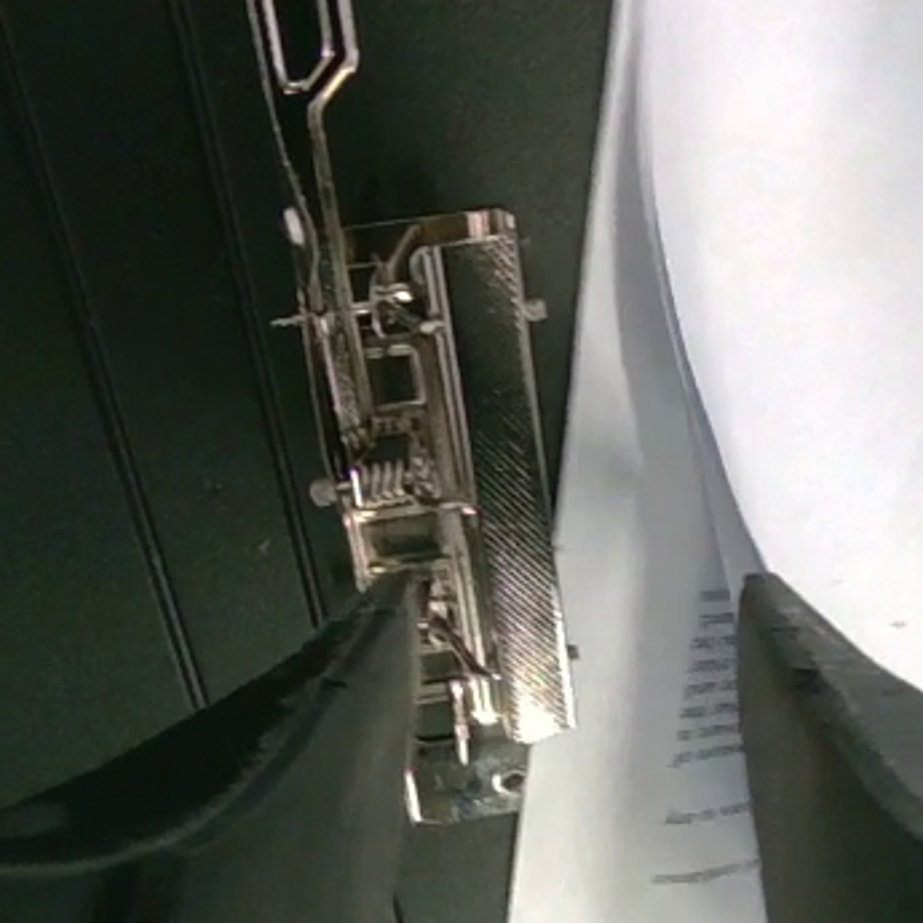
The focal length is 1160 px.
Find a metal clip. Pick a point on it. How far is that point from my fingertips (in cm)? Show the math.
Where the fingertips would meet: at (576, 601), depth ≈ 14.9 cm
Metal clip: at (418, 317), depth ≈ 14.5 cm
Forward = object depth - fingertip depth = 14.5 - 14.9 = -0.4 cm
Right of the fingertips ≈ -2.0 cm
Down from the fingertips ≈ -3.6 cm
Straight-line distance = sqrt(forward^2 + right^2 + down^2) = sqrt((-0.4)^2 + (-2.0)^2 + (-3.6)^2) = 4.1 cm
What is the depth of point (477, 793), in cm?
18.2
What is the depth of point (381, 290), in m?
0.142
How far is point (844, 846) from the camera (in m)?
0.087
